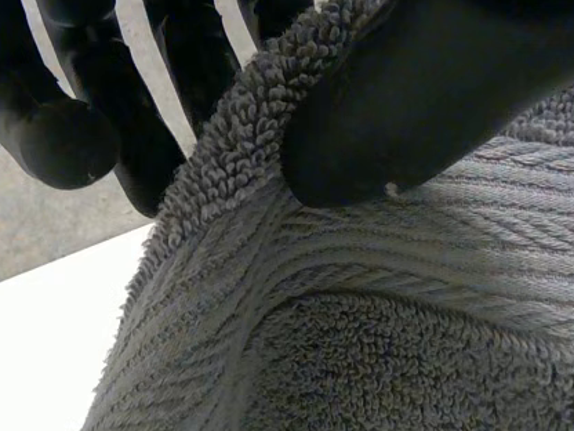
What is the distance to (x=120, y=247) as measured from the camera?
0.627 m

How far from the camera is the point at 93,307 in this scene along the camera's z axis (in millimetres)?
468

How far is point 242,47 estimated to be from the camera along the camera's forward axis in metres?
0.702

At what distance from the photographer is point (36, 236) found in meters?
0.645

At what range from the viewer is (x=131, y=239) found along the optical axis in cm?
64.7

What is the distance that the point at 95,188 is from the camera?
0.662 metres

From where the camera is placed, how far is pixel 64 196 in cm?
64.9

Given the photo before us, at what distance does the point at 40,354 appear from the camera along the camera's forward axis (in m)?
0.408

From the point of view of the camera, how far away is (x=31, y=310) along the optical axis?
0.512 metres
